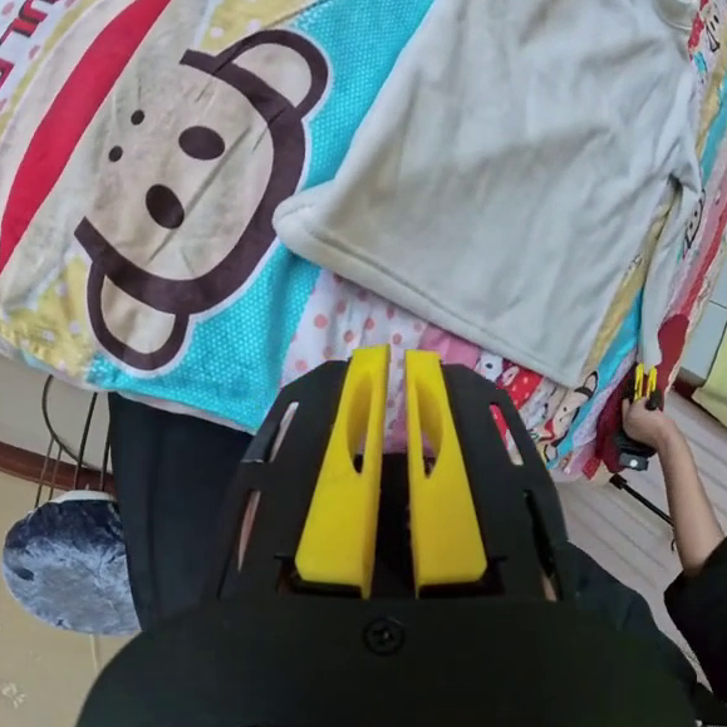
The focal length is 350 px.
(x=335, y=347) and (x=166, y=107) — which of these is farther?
(x=335, y=347)

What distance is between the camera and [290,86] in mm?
180

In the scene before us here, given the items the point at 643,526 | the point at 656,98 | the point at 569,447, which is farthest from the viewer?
the point at 643,526

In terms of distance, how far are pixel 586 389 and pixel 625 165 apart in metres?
0.415

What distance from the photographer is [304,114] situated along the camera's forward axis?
192 millimetres

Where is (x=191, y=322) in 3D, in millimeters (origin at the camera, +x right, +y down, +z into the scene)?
(-109, -26, 209)

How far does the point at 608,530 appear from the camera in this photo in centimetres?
190.9

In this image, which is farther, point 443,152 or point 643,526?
point 643,526

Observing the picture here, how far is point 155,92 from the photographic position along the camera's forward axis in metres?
0.147

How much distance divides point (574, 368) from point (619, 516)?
2246 mm

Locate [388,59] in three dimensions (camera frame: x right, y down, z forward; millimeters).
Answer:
(11, -214, 194)

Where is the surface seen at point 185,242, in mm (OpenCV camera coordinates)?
(-109, -72, 194)

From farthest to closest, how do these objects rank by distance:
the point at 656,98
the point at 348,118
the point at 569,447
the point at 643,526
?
the point at 643,526
the point at 569,447
the point at 656,98
the point at 348,118

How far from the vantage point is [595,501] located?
2.020m

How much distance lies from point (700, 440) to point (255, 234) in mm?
2674

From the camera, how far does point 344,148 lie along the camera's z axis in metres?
0.212

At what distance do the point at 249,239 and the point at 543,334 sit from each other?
351 mm

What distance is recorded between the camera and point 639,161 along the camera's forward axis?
1.160 feet

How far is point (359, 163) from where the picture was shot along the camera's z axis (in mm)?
188

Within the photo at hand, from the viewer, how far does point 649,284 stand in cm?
53.2

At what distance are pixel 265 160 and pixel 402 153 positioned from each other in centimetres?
8.7

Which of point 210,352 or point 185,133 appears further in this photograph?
point 210,352

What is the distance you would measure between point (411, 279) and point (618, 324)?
1.713ft
